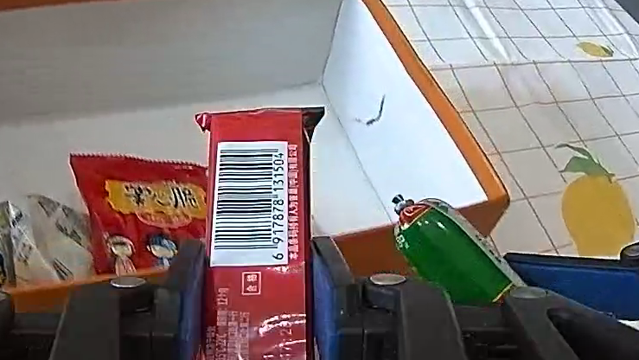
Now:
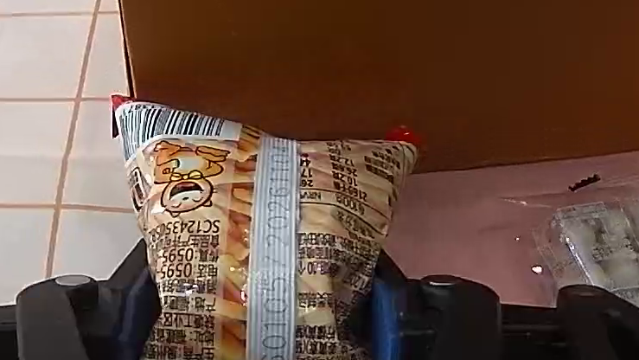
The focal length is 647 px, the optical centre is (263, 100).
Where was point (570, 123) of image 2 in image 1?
hidden
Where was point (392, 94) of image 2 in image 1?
out of view
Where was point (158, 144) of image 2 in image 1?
out of view
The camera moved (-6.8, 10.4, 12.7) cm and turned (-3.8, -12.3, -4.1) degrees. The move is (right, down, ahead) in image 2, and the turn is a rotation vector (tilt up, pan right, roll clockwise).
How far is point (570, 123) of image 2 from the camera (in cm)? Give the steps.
Match in image 1: hidden, so can't triangulate
Depth ≈ 19.9 cm
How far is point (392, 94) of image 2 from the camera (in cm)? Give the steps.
Match in image 1: out of view, so can't triangulate
Depth ≈ 17.8 cm
